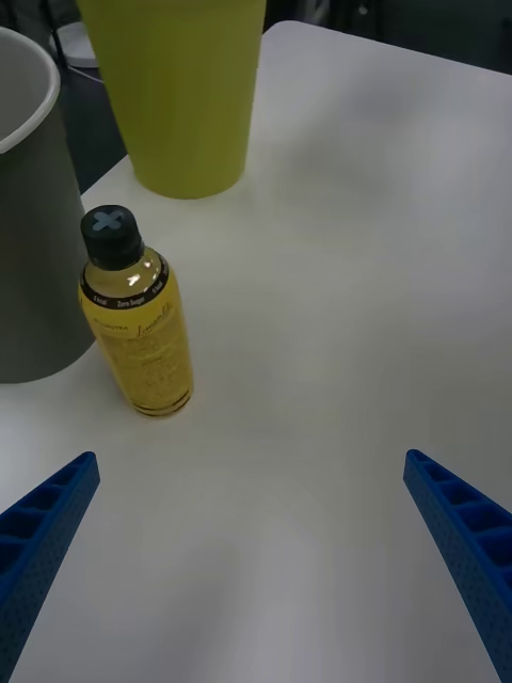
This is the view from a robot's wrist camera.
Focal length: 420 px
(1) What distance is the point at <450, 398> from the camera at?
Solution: Estimated at 41.3 cm.
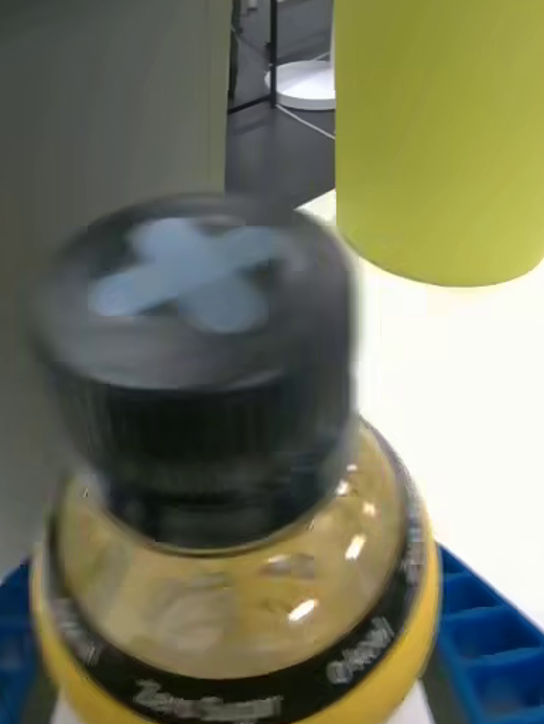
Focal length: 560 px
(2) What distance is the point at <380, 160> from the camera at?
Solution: Estimated at 34.0 cm.
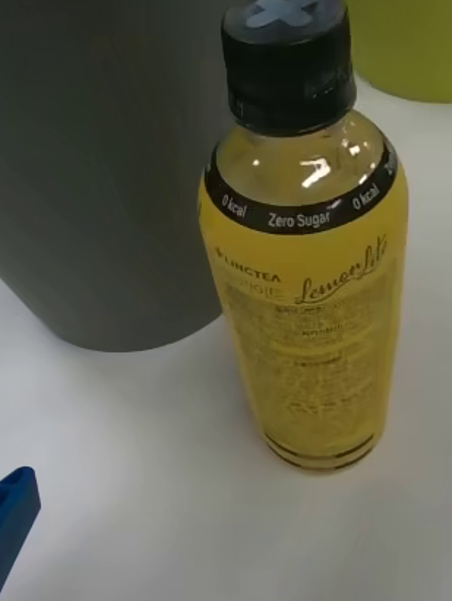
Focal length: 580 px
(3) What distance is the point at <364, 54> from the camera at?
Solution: Estimated at 45.3 cm.
